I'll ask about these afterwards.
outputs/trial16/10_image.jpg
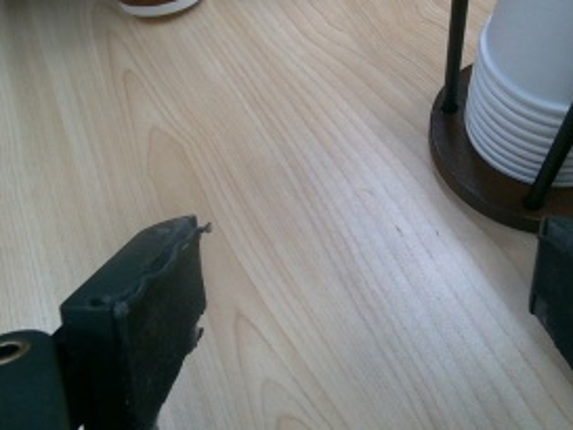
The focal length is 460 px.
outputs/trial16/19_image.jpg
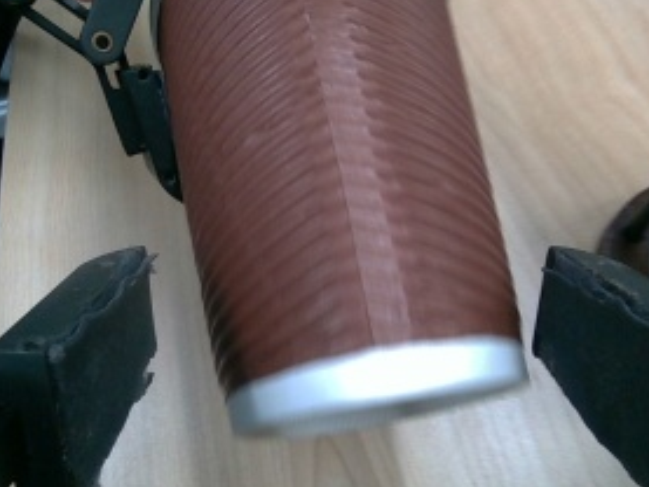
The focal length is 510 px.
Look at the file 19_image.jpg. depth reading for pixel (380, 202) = 86 mm
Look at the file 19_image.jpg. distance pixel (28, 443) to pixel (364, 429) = 133 mm
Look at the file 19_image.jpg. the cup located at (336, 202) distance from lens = 85 mm
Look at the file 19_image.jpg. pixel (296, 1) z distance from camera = 96 mm
